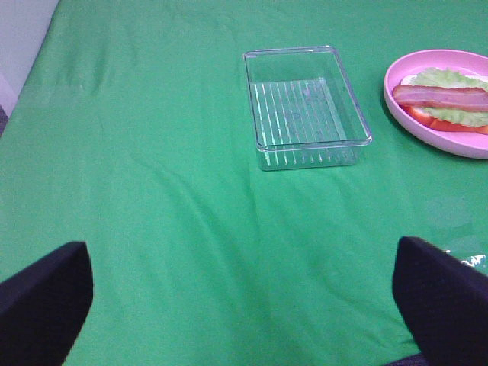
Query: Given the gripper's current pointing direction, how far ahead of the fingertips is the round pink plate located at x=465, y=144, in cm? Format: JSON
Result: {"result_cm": 32.3}
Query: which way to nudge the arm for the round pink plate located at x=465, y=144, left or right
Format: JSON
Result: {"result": "right"}
